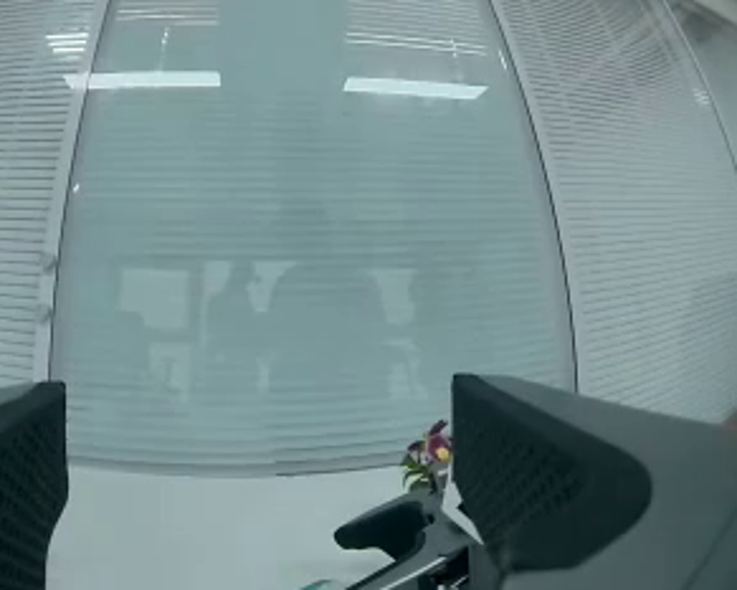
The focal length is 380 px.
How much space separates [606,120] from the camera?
3.277 ft

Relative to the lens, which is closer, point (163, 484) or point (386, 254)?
point (163, 484)

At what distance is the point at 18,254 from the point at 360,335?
0.692 meters

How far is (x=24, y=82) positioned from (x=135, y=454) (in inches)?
33.71

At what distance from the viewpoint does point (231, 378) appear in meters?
0.672

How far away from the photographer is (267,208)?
0.703 m

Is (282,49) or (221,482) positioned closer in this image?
(221,482)

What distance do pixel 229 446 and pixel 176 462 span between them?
0.102 metres

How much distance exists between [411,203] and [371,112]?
22.3 centimetres

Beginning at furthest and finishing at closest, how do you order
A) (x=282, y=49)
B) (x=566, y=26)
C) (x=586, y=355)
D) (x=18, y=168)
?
(x=566, y=26) → (x=586, y=355) → (x=282, y=49) → (x=18, y=168)

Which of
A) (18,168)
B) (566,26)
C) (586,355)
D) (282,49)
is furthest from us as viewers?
(566,26)

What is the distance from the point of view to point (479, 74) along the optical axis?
2.872 feet

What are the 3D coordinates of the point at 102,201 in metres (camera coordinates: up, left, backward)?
(0.162, 0.510, -0.607)

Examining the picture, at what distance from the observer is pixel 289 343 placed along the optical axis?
2.311ft

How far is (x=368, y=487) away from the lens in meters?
0.628

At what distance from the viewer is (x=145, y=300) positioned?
0.630 meters

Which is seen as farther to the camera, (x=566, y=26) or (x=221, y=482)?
(x=566, y=26)

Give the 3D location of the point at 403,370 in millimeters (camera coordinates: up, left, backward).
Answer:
(-146, -69, -763)

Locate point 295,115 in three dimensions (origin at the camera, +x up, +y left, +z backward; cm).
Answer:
(37.5, 14.6, -72.9)

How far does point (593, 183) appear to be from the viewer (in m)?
0.948

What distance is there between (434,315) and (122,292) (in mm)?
600

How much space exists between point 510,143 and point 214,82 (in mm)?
713

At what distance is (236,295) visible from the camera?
68.0cm
